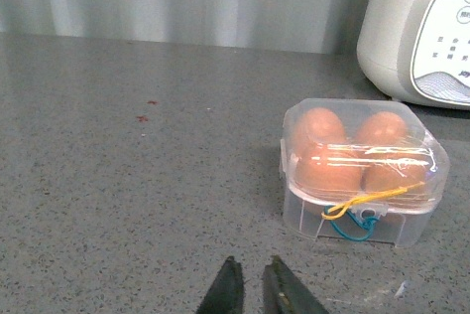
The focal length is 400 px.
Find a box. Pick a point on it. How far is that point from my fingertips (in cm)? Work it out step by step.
Where the fingertips would meet: at (248, 270), depth ≈ 10.2 cm
Box: at (365, 170), depth ≈ 24.9 cm
Ahead = object depth − fingertip depth = 24.9 − 10.2 = 14.7 cm
Right of the fingertips ≈ 8.7 cm
Down from the fingertips ≈ -3.2 cm
Total distance = √(ahead² + right² + down²) = √(14.7² + 8.7² + (-3.2)²) = 17.4 cm
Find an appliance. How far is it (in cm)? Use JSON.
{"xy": [444, 41], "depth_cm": 41.6}
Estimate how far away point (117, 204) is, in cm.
28.8
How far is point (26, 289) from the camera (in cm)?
21.8
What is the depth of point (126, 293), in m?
0.219
